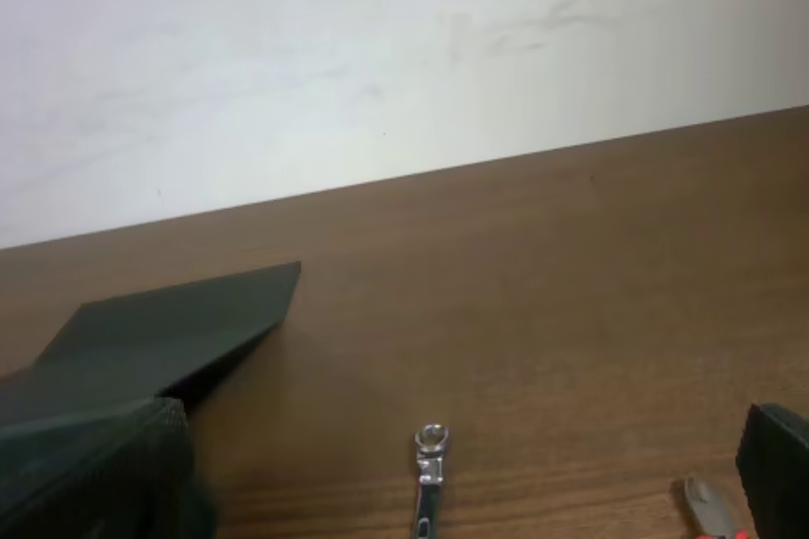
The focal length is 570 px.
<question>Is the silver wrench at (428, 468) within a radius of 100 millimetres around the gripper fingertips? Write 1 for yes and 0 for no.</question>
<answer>0</answer>
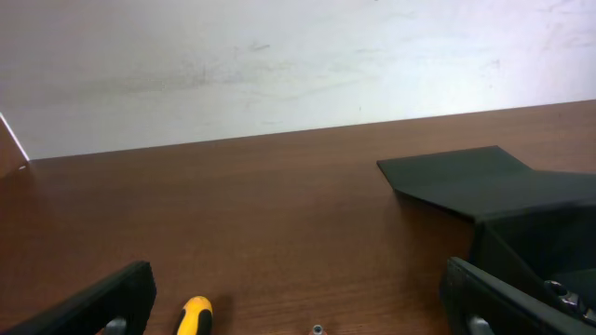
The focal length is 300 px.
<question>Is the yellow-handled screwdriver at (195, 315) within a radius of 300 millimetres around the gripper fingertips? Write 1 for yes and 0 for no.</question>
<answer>1</answer>
